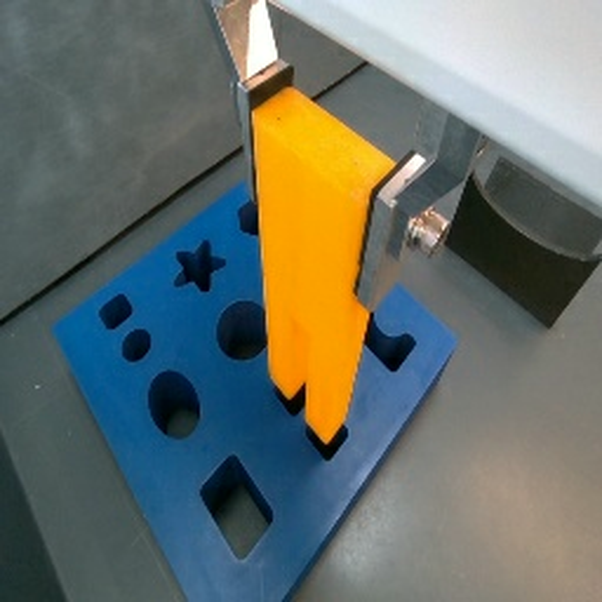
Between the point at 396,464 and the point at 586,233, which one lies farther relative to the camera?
the point at 586,233

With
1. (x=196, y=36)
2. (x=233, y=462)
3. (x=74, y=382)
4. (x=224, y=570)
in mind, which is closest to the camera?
(x=224, y=570)

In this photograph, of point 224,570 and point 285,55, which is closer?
point 224,570

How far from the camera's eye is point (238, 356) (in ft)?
1.09

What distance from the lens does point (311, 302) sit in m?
0.16

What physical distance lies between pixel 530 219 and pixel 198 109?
15.36 inches

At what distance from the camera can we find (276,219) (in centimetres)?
14.8

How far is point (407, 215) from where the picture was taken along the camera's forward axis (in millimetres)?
105

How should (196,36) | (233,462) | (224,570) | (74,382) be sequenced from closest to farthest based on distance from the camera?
(224,570) < (233,462) < (74,382) < (196,36)

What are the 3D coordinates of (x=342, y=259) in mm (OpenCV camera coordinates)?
(17, -11, 128)

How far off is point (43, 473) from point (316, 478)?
0.705ft

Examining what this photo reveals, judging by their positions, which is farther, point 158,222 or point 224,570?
point 158,222

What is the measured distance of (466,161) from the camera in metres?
0.09

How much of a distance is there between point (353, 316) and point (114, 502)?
0.23 meters

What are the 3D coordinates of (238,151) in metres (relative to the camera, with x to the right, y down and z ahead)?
(-0.071, -0.146, 0.471)

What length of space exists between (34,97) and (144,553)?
1.076 feet

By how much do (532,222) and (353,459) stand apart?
0.31 m

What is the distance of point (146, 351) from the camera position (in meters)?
0.30

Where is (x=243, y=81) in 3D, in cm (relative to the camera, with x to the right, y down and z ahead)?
(-1.8, -5.9, 12.9)

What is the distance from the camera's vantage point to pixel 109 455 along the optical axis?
291 millimetres

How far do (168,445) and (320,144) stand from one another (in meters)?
0.19

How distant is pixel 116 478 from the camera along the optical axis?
0.927 feet

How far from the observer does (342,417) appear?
0.698 ft
